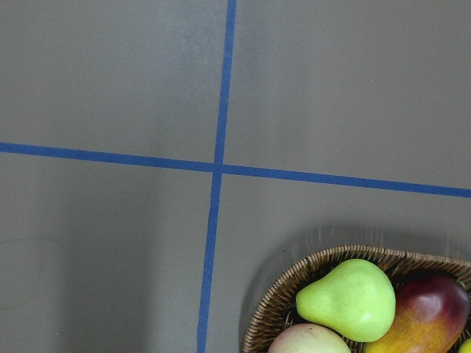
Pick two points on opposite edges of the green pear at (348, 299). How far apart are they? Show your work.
Actual span ≈ 7.0 cm
Opposite edges: (335, 330), (365, 260)
Span in pixels = √((365 - 335)² + (330 - 260)²) = 76 px
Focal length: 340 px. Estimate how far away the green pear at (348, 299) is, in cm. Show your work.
Depth = focal length × actual span / span in pixels = 340 × 7.0 / 76 = 31.3 cm
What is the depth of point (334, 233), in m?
0.383
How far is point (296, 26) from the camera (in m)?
0.402
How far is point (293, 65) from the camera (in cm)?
39.7
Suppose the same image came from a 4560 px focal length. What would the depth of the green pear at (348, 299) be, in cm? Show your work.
Depth = focal length × actual span / span in pixels = 4560 × 7.0 / 76 = 420.0 cm
